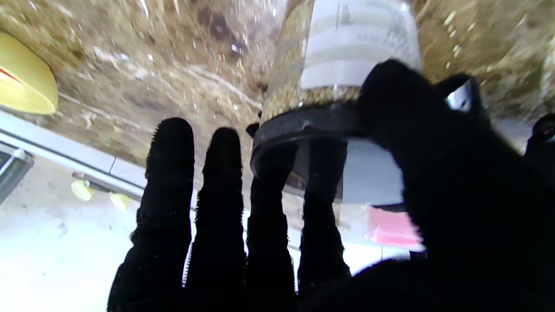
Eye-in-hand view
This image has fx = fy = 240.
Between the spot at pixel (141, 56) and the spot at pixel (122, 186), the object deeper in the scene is the spot at pixel (122, 186).
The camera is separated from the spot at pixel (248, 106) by 23.6 centimetres.
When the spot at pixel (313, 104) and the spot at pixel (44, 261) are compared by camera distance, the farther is the spot at pixel (44, 261).
